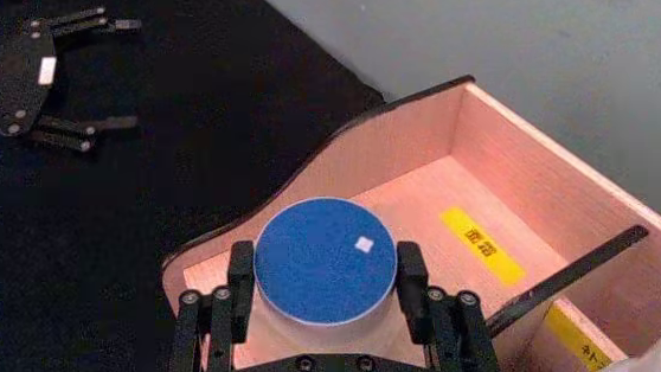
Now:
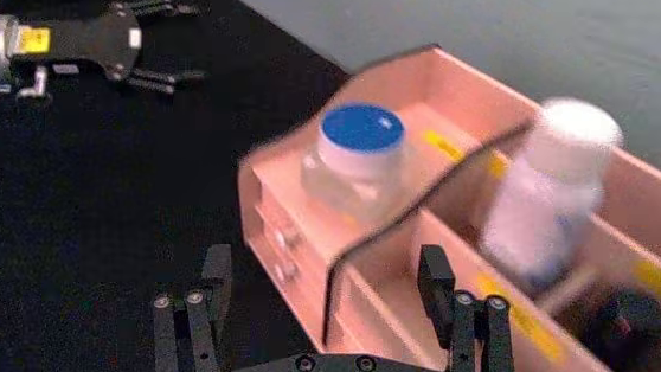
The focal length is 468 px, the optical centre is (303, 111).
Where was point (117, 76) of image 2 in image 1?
[15, 129]
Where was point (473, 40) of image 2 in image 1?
[528, 58]
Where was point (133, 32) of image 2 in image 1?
[45, 62]
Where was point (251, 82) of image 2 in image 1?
[243, 96]
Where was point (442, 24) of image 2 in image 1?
[484, 31]
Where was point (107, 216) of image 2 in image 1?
[27, 296]
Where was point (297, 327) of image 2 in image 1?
out of view
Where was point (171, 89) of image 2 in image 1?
[88, 145]
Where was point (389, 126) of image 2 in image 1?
[370, 252]
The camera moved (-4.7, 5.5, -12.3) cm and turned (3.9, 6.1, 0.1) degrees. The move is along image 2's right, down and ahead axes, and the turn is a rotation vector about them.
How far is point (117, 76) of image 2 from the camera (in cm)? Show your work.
Match in image 1: (15, 129)
Lens distortion: small
Without the rotation = (15, 129) rotated by (-3.9, -6.1, -0.1) degrees = (-61, 164)
Shift in x = -61 − 117 = -178 px
Pixels from centre = -61 − 303 = -364 px
Depth = (focal length × move right − pixels from centre × move ahead) ÷ shift = (468 × (-4.7) − (-364) × (-12.3)) ÷ (-178) = (-2199.6 − 4477.2) ÷ (-178) = -6676.8 ÷ (-178) = 37.5 cm
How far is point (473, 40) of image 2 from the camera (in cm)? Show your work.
Match in image 1: (528, 58)
Lens distortion: small
Without the rotation = (528, 58) rotated by (-3.9, -6.1, -0.1) degrees = (468, 91)
Shift in y = 91 − 40 = 51 px
Pixels from centre = 91 − 111 = -20 px
Depth = (focal length × move down − pixels from centre × move ahead) ÷ shift = (468 × 5.5 − (-20) × (-12.3)) ÷ 51 = (2574 − 246) ÷ 51 = 2328 ÷ 51 = 45.6 cm
